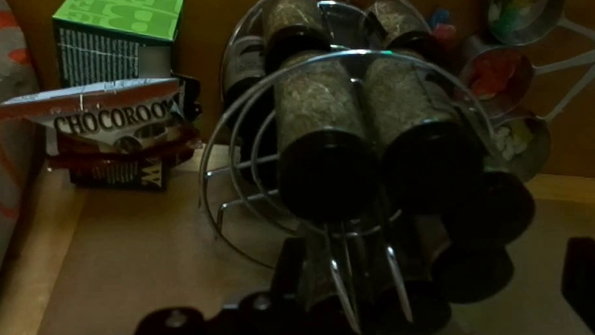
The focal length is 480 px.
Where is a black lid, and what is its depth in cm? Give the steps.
Pixel: (328, 167)
Edge pixels: (278, 176), (378, 176)
Apparent size = 378 - 278 = 100 px
Physical size ≈ 4.2 cm
Depth = focal length × physical size / apparent size = 480 × 4.2 / 100 = 20.2 cm
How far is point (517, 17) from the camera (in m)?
0.397
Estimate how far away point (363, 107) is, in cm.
24.2
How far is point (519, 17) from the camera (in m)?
0.397
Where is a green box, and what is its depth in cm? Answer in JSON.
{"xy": [116, 16], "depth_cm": 30.4}
